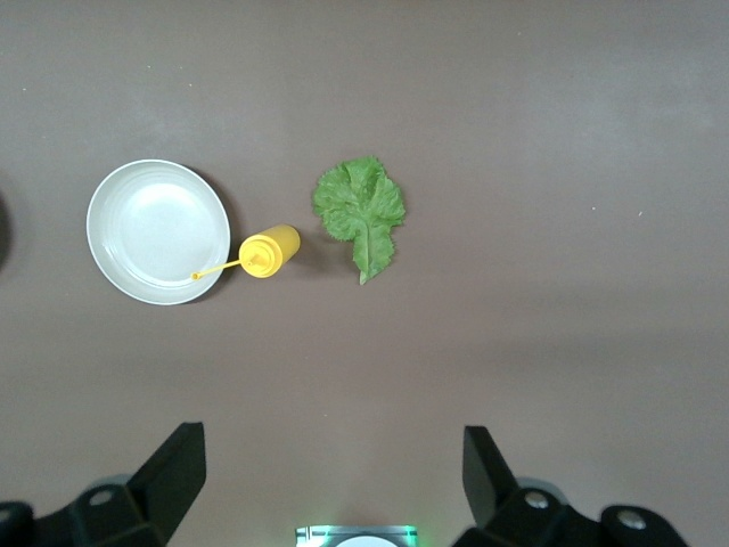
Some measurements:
Input: After mirroring the image left-to-right, is the beige-white plate at (157,230) on the right or left side?
Output: right
Input: The beige-white plate at (157,230) would end up on which side, right or left, if the picture were turned through 180°?
Output: right
